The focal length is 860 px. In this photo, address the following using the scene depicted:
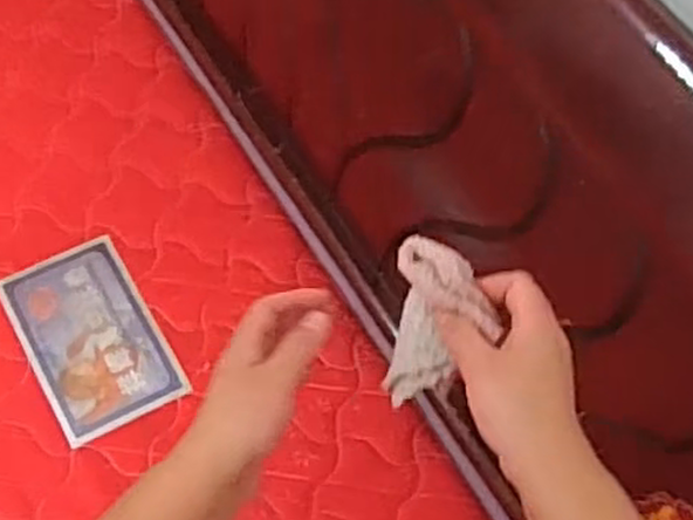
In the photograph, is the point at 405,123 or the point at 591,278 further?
the point at 405,123

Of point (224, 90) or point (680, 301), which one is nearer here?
point (680, 301)

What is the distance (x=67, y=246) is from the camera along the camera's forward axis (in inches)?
47.21

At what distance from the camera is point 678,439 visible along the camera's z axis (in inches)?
31.20

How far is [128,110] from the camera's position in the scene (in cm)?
133.3

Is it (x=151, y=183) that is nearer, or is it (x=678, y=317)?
(x=678, y=317)

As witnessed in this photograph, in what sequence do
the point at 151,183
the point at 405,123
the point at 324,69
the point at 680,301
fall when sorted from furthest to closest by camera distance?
1. the point at 151,183
2. the point at 324,69
3. the point at 405,123
4. the point at 680,301

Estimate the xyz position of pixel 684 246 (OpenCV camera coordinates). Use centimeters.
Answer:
(27.3, -0.9, 74.8)

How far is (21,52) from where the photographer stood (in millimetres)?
1359

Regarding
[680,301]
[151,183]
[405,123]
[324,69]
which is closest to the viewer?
[680,301]

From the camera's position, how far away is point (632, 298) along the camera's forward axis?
0.80m

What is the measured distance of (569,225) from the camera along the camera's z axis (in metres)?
0.83

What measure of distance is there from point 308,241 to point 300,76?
241 mm

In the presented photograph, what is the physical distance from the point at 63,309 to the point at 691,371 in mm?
774

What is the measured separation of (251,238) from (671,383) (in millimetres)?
624

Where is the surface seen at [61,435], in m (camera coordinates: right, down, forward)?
(-0.365, 0.224, 1.055)

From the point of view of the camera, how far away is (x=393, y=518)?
1066 mm

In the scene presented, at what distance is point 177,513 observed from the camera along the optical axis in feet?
1.49

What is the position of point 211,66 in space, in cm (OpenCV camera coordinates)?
(-20.9, -29.6, 133.0)

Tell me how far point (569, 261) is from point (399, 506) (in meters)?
0.41

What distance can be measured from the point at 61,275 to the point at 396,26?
0.56 meters

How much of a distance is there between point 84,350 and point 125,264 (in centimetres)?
14.4

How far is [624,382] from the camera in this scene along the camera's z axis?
82.1cm
